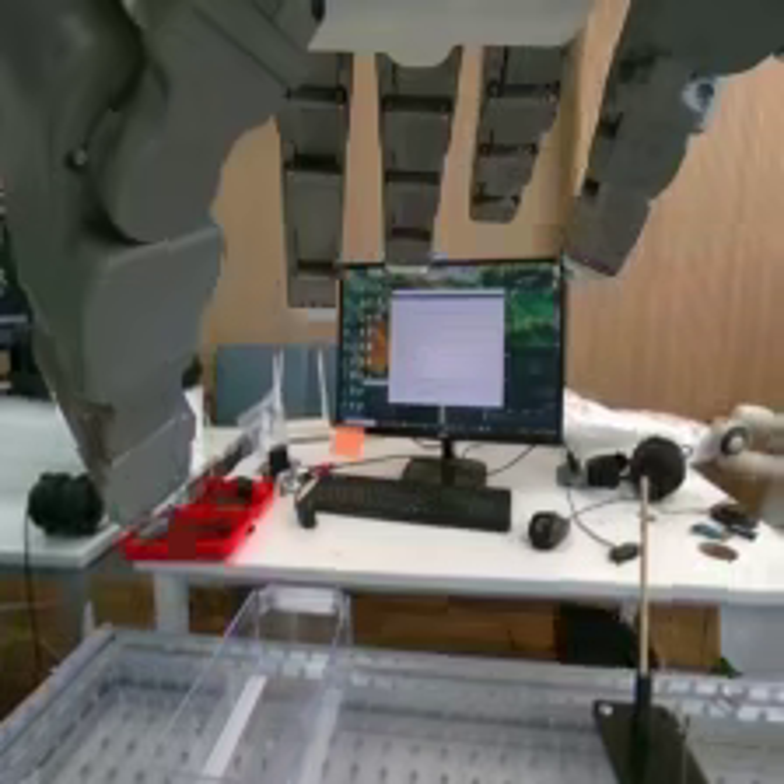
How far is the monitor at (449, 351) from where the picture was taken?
It's roughly 113.3 cm from the lens.

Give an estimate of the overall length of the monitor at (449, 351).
Looks like 52.1 cm.

